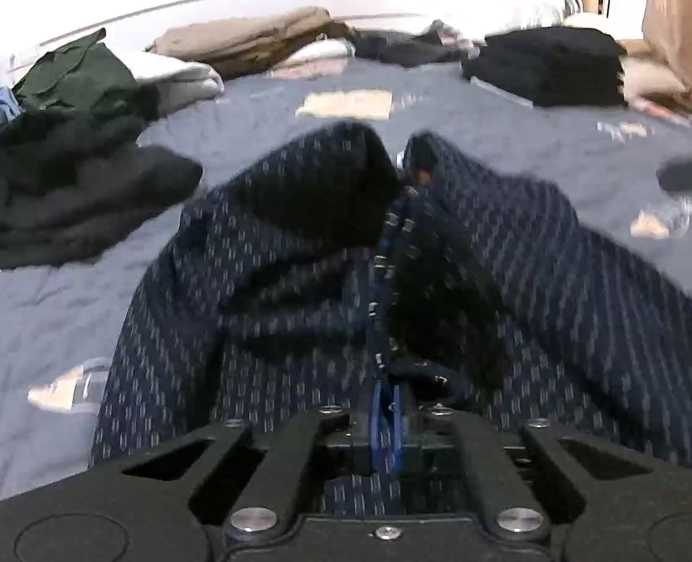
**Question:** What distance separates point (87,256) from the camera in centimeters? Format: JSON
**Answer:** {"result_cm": 42.9}

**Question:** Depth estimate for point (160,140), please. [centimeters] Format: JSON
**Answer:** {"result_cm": 80.3}

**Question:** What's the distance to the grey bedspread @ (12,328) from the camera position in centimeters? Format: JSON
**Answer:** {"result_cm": 34.2}

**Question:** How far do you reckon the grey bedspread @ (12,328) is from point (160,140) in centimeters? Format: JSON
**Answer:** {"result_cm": 56.0}

